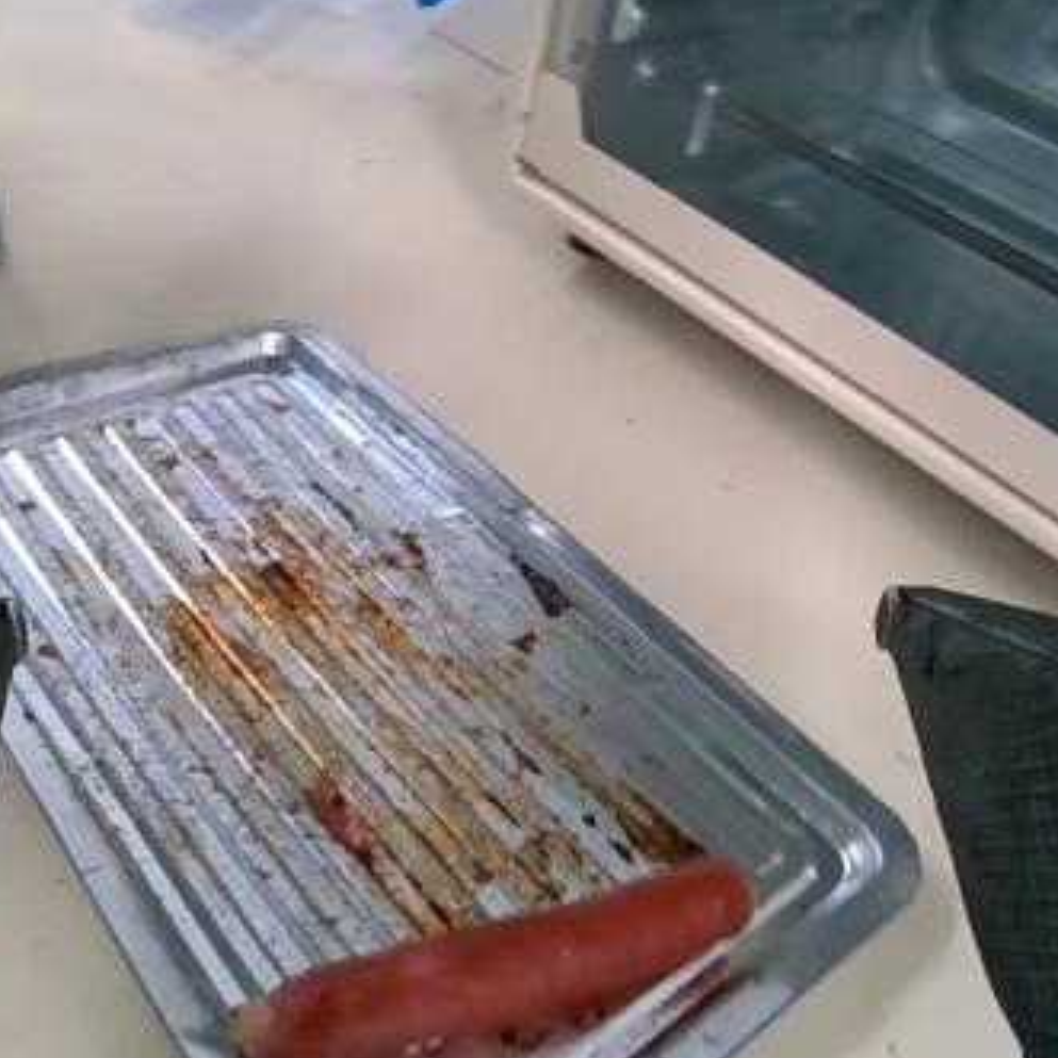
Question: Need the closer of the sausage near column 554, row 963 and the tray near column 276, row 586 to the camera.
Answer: the sausage

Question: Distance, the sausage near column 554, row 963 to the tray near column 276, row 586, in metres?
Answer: around 0.13 m

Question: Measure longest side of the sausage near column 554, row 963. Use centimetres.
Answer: around 10 cm

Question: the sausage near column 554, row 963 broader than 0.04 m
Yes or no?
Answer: no

